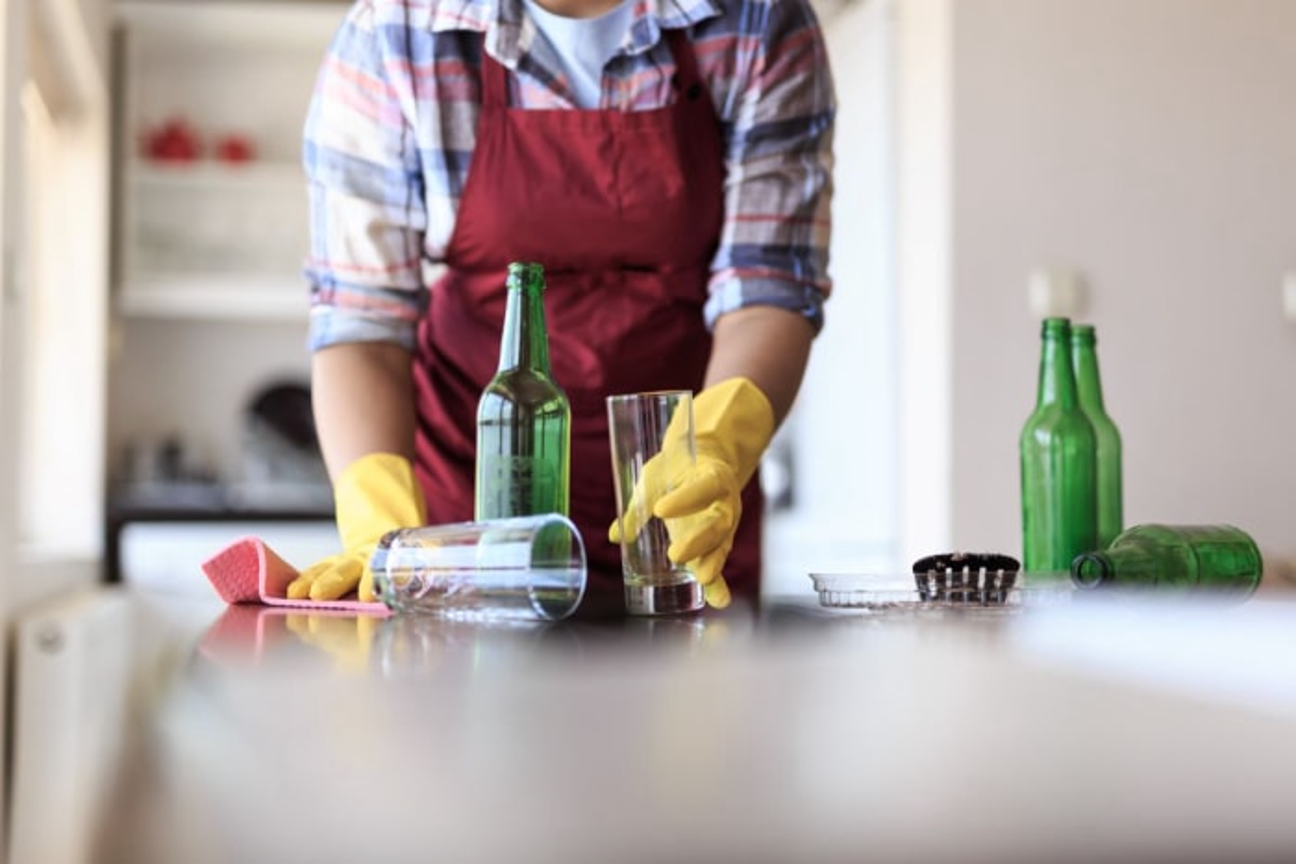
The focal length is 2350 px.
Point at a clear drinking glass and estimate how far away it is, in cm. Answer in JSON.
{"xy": [641, 485], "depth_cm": 161.4}
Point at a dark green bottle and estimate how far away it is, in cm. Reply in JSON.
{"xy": [523, 413], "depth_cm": 166.0}
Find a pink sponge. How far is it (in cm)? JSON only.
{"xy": [265, 578], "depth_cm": 165.1}
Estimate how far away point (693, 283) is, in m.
2.216
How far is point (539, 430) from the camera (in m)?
1.662
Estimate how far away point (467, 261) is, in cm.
221.0
